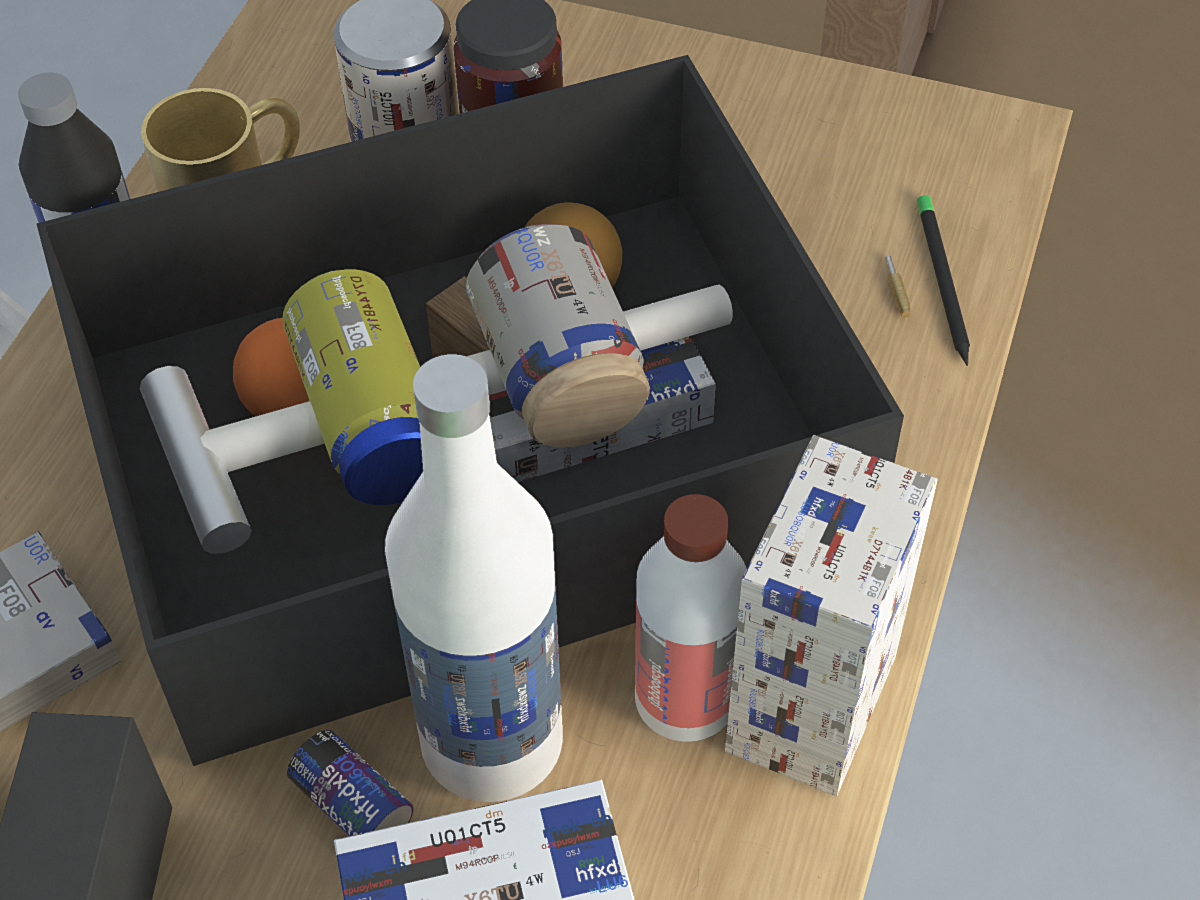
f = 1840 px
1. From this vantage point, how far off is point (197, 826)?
It's about 95.2 cm away.
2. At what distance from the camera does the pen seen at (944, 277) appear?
The camera is 116.3 cm from the pen seen at (944, 277).
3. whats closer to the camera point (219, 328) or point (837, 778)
Point (837, 778) sits closer.
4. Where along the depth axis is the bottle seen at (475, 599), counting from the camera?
Estimated at 80.6 cm.
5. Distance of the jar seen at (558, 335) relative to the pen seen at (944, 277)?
Roughly 30.0 cm.
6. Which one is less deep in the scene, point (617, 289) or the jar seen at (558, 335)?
Should be the jar seen at (558, 335).
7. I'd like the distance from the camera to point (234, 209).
That's 108.5 cm.
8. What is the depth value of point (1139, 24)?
Estimated at 271.6 cm.
